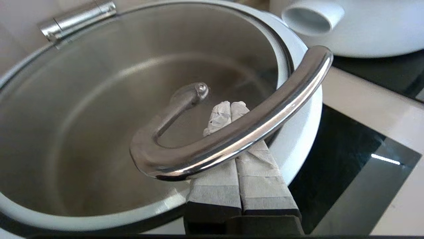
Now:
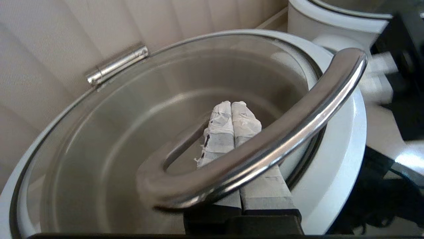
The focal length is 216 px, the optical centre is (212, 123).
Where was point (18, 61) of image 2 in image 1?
out of view
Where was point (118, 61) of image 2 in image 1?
[80, 14]
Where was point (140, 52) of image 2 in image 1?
[107, 8]
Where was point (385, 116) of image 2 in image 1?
[360, 87]
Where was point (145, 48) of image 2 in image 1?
[112, 4]
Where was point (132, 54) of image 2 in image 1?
[96, 9]
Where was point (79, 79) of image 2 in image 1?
[32, 29]
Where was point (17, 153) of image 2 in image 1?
out of view
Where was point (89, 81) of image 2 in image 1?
[45, 33]
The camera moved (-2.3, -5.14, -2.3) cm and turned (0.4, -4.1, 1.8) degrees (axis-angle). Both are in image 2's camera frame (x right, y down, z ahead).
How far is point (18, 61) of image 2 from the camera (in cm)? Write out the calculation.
In image 1: out of view, so can't triangulate
Depth by eye ≈ 29.7 cm
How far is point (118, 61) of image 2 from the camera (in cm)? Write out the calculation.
In image 1: (80, 14)
Lens distortion: small
With the camera's turn undone = (80, 14) rotated by (-0.4, 4.1, -1.8) degrees = (98, 24)
Shift in y = 24 − 61 = -37 px
Pixels from centre = 24 − 123 = -99 px
Depth = (focal length × move down − pixels from centre × move ahead) / shift = (216 × (-5.14) − (-99) × (-2.3)) / (-37) = (-1110.24 − 227.7) / (-37) = -1337.94 / (-37) = 36.2 cm
